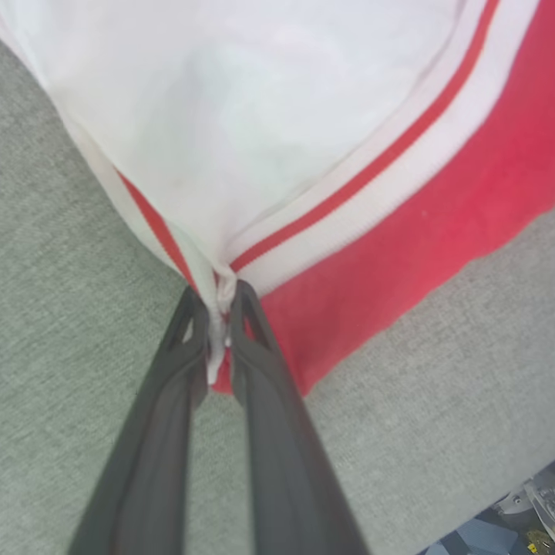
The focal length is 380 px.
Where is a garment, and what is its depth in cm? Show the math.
Location: (542, 82)
Opposite edges: (346, 32), (346, 355)
Size in the image = 355 - 32 = 323 px
Physical size ≈ 9.4 cm
Depth = focal length × physical size / size in the image = 380 × 9.4 / 323 = 11.1 cm
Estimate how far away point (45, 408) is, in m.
0.12
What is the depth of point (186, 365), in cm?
7.7
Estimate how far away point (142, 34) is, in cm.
9.4
